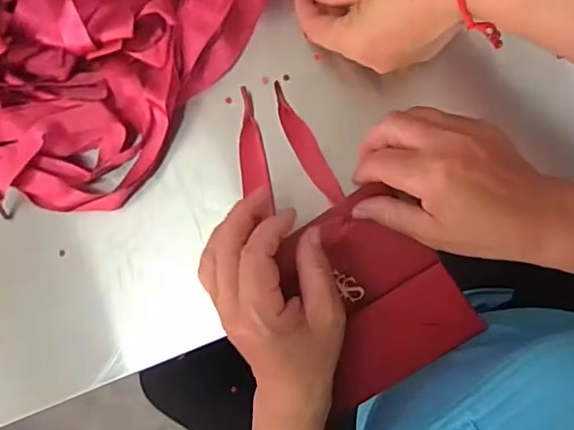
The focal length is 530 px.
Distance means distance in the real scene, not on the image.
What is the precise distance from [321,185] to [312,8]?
12.4cm

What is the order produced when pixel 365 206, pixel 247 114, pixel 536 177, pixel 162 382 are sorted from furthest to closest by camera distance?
pixel 162 382 > pixel 247 114 > pixel 365 206 > pixel 536 177

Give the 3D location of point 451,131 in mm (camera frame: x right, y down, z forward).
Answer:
(101, -51, 319)

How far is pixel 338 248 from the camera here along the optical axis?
367 mm

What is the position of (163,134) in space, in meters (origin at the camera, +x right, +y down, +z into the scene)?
(-0.088, -0.058, 0.396)

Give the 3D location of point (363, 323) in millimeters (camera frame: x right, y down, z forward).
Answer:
(55, 79, 378)

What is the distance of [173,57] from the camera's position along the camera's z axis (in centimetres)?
38.4

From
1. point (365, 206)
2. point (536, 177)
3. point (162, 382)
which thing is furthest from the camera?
point (162, 382)

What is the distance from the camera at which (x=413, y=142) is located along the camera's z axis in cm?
32.2

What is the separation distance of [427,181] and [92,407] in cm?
132.1

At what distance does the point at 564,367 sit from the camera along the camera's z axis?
0.258m

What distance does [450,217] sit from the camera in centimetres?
30.6

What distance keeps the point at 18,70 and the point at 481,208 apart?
1.102ft

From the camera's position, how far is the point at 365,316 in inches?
14.87

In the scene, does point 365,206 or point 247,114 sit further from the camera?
point 247,114

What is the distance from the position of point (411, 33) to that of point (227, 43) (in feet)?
0.474

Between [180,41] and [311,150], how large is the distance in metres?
0.119

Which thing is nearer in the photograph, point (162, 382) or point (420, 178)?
point (420, 178)

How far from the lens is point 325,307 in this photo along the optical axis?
321 mm

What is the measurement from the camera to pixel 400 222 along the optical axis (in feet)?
1.117

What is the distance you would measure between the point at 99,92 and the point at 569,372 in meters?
0.360

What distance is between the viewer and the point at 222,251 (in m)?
0.329

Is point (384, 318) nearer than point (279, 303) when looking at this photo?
No
